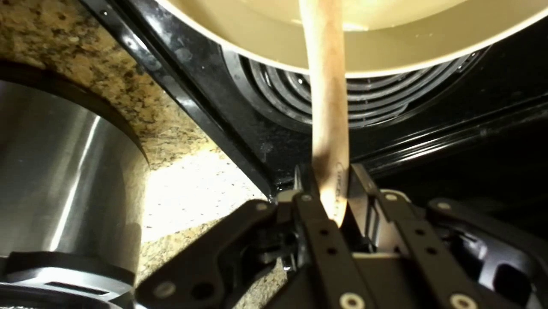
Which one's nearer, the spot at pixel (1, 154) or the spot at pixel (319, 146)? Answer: The spot at pixel (319, 146) sits closer.
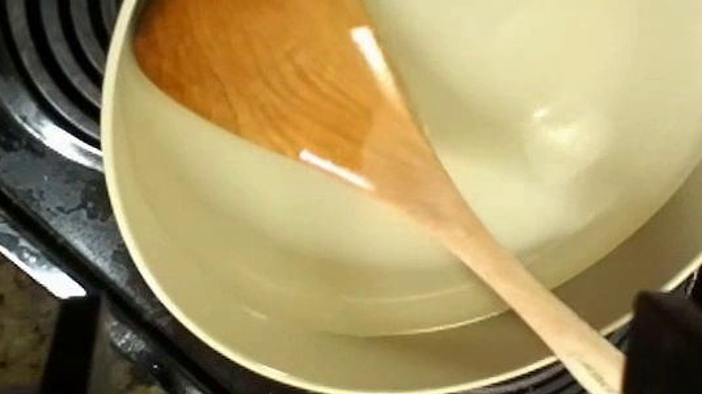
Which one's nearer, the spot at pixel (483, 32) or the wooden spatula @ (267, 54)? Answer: The wooden spatula @ (267, 54) sits closer.
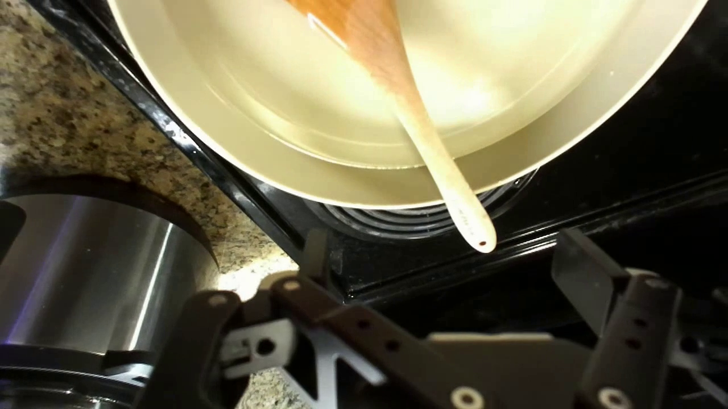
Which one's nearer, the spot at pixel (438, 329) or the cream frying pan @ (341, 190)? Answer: The cream frying pan @ (341, 190) sits closer.
